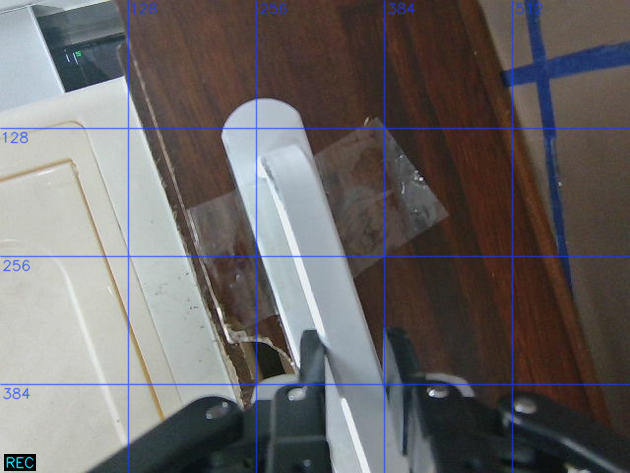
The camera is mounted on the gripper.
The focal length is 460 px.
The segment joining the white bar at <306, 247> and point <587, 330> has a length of 22 centimeters.
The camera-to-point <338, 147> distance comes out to 26 centimeters.
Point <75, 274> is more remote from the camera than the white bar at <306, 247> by 9 centimeters.
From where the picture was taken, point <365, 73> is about 26 centimeters away.
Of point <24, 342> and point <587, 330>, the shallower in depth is point <24, 342>.
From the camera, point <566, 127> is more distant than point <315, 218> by 10 centimeters.
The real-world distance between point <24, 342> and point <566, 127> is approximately 30 centimeters.
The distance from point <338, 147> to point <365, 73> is 5 centimeters.
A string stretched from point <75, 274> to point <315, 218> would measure 16 centimeters.
